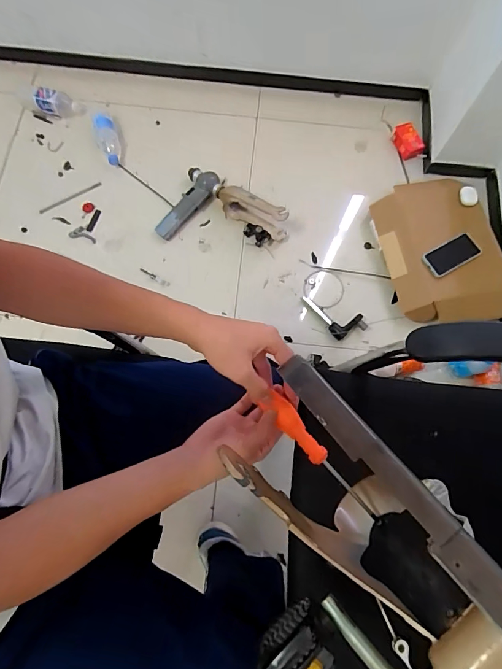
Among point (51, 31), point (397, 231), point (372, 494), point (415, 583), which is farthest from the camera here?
point (51, 31)

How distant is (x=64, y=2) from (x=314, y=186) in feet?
3.103

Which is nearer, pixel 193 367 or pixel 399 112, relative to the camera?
pixel 193 367

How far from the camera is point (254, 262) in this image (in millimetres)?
1169

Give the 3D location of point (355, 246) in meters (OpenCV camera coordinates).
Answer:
(0.343, -0.289, 1.248)

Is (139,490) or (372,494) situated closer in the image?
(139,490)

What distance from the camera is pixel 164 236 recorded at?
1.161m

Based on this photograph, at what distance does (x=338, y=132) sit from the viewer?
1310 mm

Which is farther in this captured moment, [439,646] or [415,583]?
[415,583]

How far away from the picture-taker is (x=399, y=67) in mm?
1301

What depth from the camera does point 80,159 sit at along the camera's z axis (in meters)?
1.230

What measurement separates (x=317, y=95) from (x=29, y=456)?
1421 mm

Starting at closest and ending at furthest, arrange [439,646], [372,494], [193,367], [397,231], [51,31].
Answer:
1. [439,646]
2. [372,494]
3. [193,367]
4. [397,231]
5. [51,31]

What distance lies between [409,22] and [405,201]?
0.576m

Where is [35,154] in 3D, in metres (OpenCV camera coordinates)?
(-0.700, -0.584, 1.235)

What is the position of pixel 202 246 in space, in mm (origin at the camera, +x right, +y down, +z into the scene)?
(-149, -272, 1174)

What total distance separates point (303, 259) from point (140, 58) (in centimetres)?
88.0

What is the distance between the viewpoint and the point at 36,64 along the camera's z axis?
130.4 cm

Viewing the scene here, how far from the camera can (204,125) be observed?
1.319m

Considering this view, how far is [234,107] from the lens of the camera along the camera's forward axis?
132.3cm

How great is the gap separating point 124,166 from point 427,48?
1.067 m

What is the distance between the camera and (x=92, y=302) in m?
0.388

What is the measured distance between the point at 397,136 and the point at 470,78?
0.300 m
